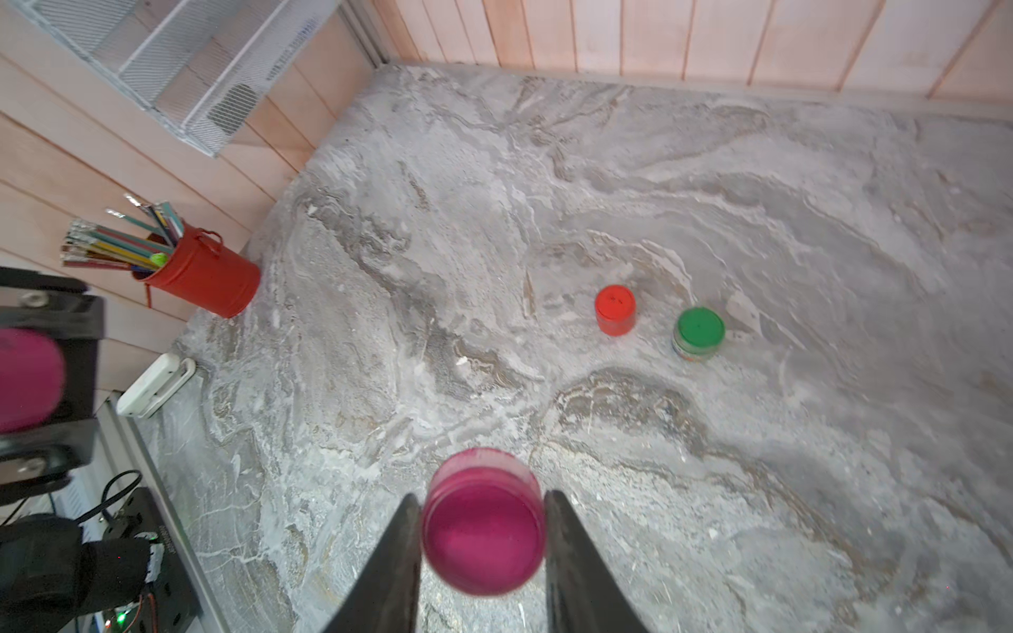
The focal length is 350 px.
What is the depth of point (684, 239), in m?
0.33
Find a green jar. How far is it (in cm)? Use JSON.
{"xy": [698, 335], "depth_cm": 26.7}
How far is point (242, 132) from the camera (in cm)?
61.2
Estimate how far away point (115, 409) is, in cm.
56.1
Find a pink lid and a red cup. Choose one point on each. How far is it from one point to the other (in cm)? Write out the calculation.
Pink lid: at (483, 515), depth: about 8.3 cm
Red cup: at (613, 301), depth: about 30.0 cm
Gap in the image plane: about 12.1 cm
Depth gap = 30.0 - 8.3 = 21.7 cm
Straight-line distance = sqrt(gap in the image plane^2 + depth gap^2) = sqrt(12.1^2 + 21.7^2) = 24.8 cm
